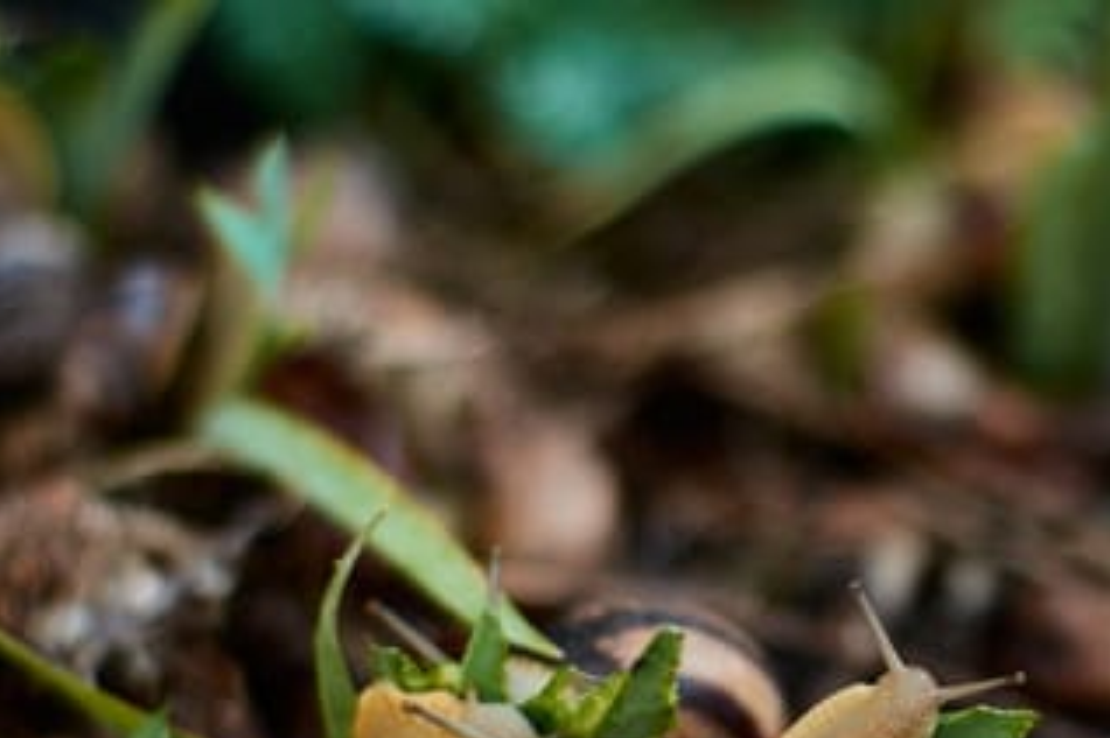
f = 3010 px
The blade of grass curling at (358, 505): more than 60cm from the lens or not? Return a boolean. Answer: False
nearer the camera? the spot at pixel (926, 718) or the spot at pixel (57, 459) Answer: I'd say the spot at pixel (926, 718).
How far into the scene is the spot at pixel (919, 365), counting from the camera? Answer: Maybe 46cm.
